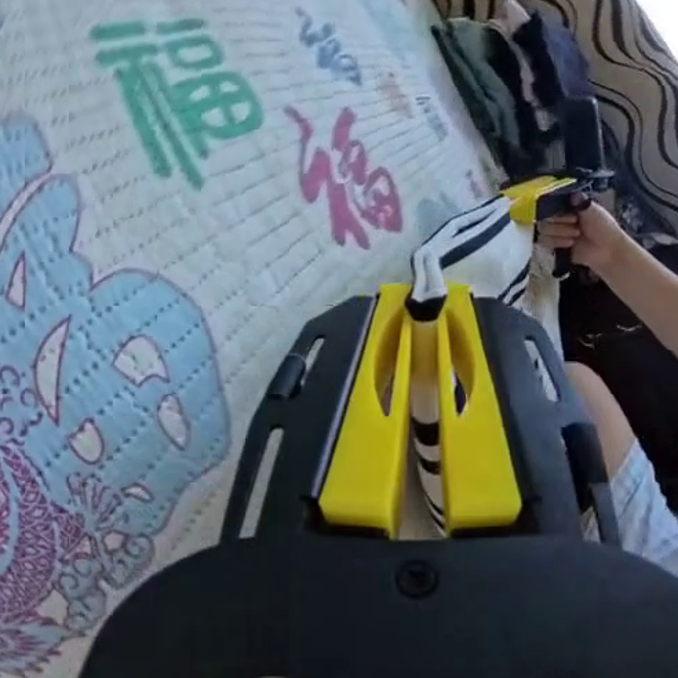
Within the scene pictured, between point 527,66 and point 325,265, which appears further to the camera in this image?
point 527,66

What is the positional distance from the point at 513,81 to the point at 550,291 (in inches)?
17.65

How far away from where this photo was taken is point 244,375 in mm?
179

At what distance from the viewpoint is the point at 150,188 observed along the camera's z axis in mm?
158

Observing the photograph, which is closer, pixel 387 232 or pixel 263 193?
pixel 263 193

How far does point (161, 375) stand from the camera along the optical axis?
151 mm

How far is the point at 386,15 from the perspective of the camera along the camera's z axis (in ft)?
1.324

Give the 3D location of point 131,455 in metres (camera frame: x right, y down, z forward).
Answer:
(-0.079, 0.045, 0.136)

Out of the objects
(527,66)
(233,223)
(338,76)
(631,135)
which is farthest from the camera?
(631,135)

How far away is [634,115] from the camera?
70.0cm

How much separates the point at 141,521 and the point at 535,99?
33.71 inches

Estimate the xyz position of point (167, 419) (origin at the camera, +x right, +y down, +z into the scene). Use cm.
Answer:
(-6.9, 3.3, 14.9)

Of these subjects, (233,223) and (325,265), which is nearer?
(233,223)

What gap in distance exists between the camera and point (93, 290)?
13.6 centimetres

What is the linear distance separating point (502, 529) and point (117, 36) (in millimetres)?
247

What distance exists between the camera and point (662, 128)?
0.678 m

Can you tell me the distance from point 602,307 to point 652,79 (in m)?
0.663

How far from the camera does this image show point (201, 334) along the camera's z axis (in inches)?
6.60

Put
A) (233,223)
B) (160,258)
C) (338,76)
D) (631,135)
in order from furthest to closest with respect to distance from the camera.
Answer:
1. (631,135)
2. (338,76)
3. (233,223)
4. (160,258)

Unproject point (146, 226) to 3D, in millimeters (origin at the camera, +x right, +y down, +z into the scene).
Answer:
(-85, -44, 155)

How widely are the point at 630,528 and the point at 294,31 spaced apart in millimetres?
720

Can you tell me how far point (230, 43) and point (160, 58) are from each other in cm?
5.9

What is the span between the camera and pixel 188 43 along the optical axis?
0.175m
